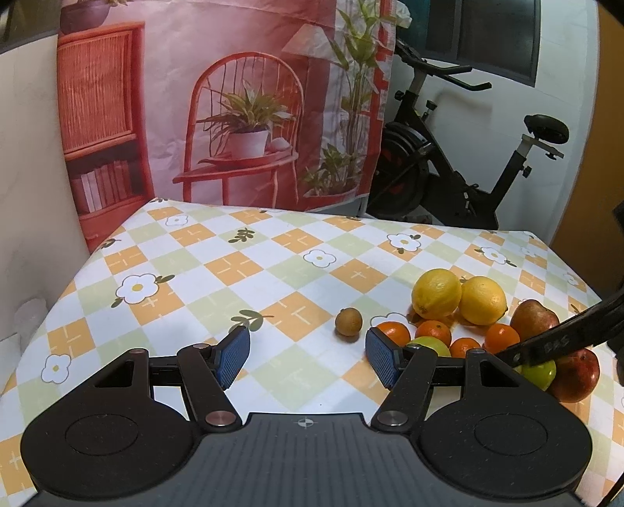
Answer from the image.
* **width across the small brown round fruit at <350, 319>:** 1.1 in.
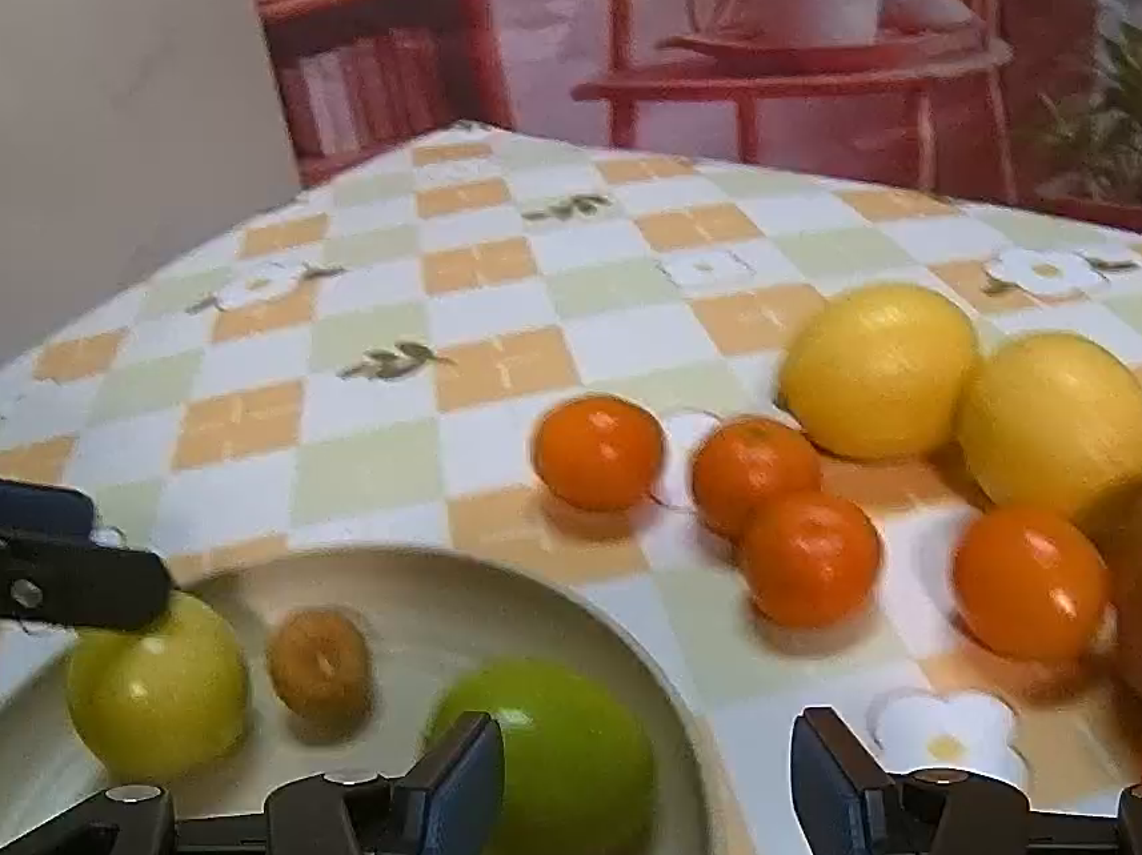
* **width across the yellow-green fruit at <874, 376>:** 2.1 in.
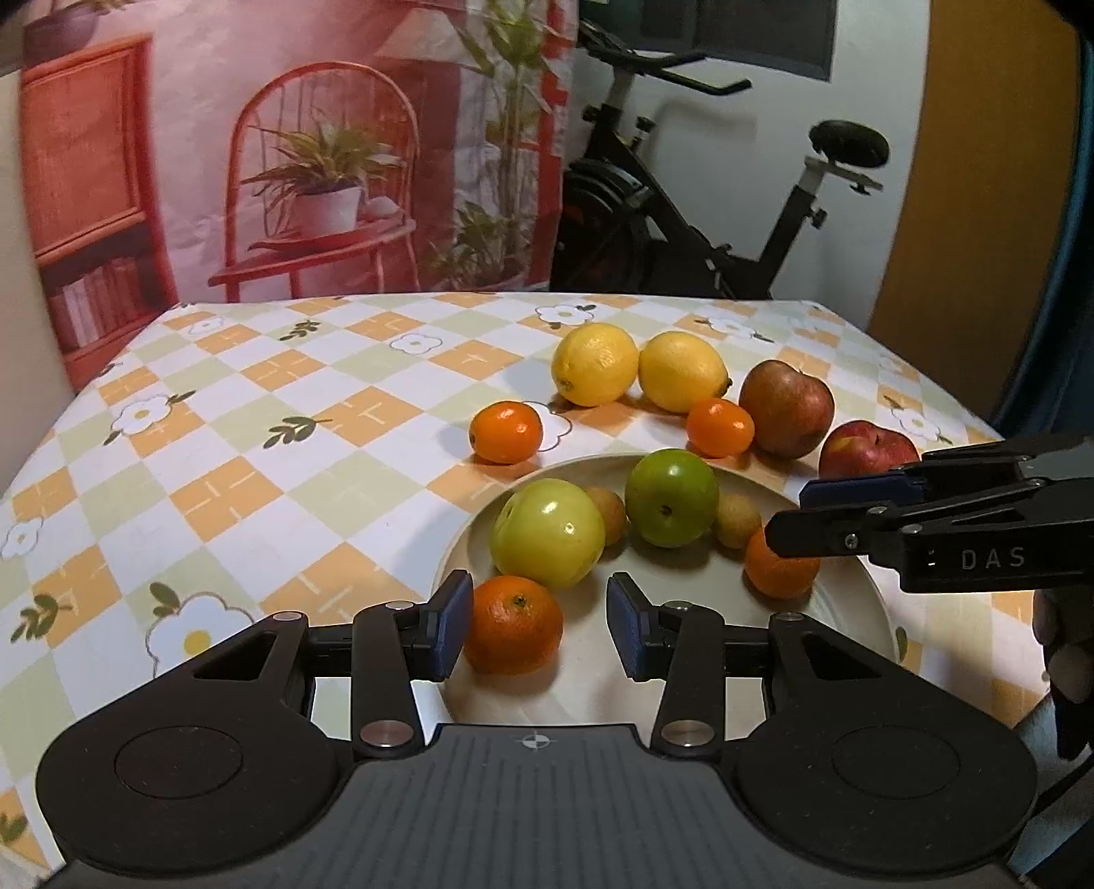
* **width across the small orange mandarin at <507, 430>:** 1.6 in.
